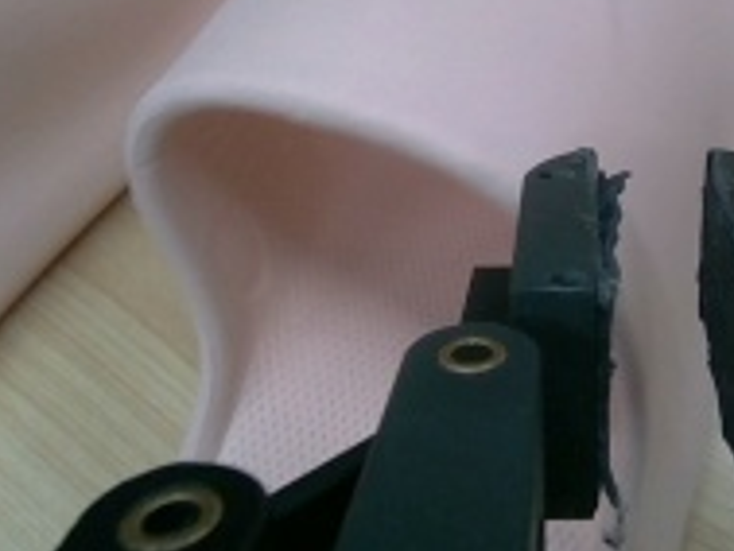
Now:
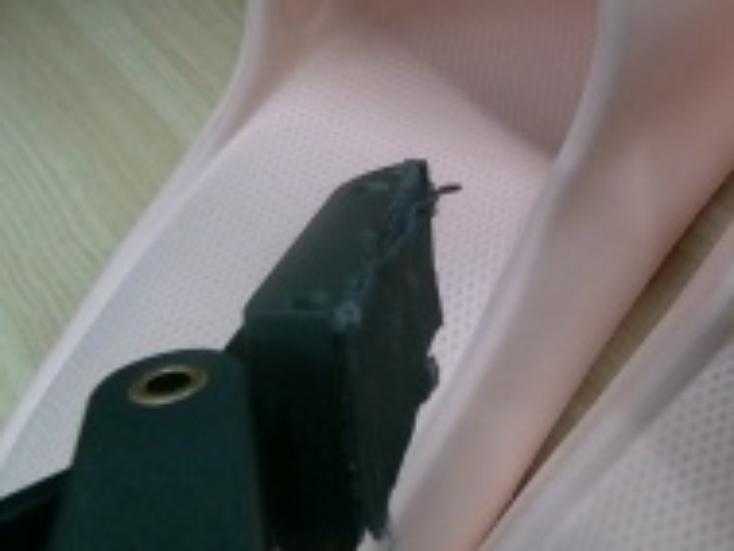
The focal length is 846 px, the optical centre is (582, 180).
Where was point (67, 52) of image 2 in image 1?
out of view
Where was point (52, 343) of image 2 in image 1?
out of view
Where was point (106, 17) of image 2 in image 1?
out of view
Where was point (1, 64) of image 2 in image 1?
out of view
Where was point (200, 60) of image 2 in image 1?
out of view
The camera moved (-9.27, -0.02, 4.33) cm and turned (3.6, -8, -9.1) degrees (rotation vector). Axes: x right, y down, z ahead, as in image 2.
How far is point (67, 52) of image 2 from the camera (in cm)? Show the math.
Match in image 1: out of view, so can't triangulate
Depth ≈ 23.5 cm
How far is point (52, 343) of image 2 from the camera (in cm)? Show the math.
Match in image 1: out of view, so can't triangulate
Depth ≈ 18.7 cm
